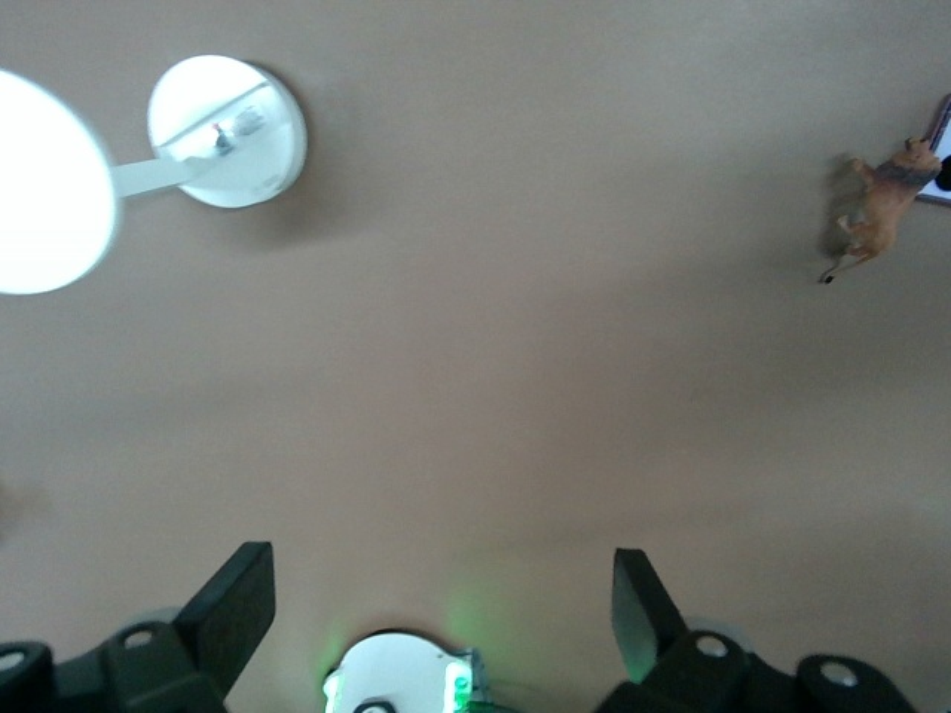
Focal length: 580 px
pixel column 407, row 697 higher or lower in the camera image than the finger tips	lower
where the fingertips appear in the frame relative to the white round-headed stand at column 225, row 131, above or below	below
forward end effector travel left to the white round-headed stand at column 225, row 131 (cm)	33
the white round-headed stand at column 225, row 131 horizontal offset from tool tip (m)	0.20 left
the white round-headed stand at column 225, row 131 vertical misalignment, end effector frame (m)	0.23 up
